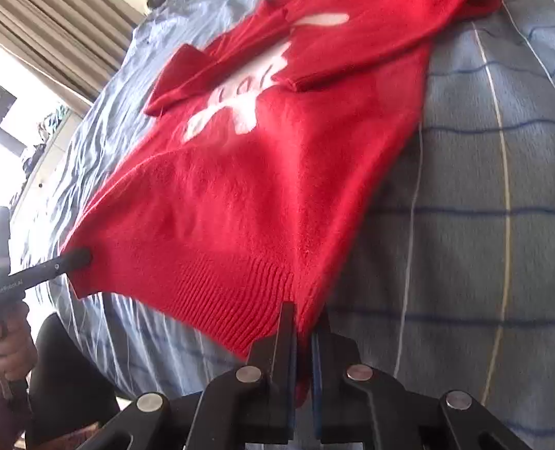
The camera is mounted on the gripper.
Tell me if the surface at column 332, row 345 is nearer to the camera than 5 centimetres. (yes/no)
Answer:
no
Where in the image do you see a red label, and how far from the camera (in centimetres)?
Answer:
I can't spot any red label.
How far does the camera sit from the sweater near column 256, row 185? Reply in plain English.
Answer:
Roughly 20.9 centimetres.
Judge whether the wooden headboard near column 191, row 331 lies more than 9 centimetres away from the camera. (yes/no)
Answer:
This photo doesn't show any wooden headboard.
